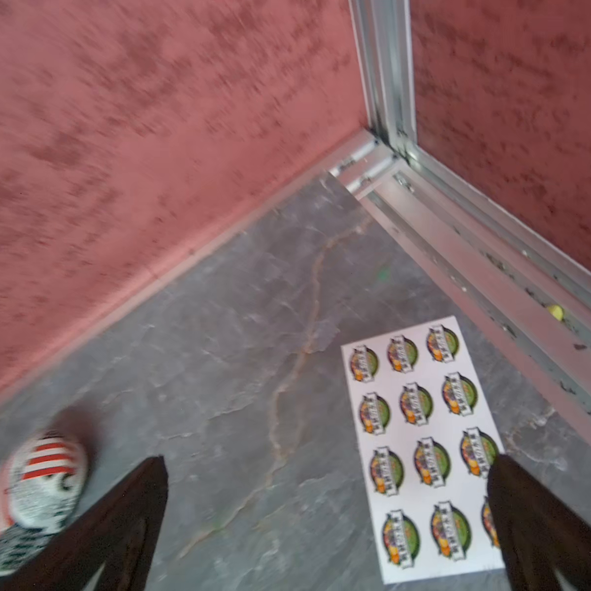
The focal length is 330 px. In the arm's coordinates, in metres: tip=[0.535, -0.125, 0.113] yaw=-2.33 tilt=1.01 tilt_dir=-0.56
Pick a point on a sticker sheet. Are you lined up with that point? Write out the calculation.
Sticker sheet: pixel (427, 434)
Spot straight below the gripper: (382, 486)
Offset right in the picture ≈ 0.028 m
Offset up in the picture ≈ 0.025 m
Picture right, in the arm's axes = (cos(yaw), sin(yaw)) = (cos(-2.33), sin(-2.33)) = (-0.688, -0.725)
Picture up, in the arm's axes = (-sin(yaw), cos(yaw)) = (0.725, -0.688)
Move = offset right * picture right + offset up * picture up = 0.028 * (-0.688, -0.725) + 0.025 * (0.725, -0.688) = (-0.001, -0.037) m
Target = tip + move = (0.535, -0.125) + (-0.001, -0.037) = (0.534, -0.162) m
Distance to move = sqrt((-0.001)^2 + (-0.037)^2) = 0.037 m
Lined up (within 0.02 m)? 0.037 >= 0.02, so no
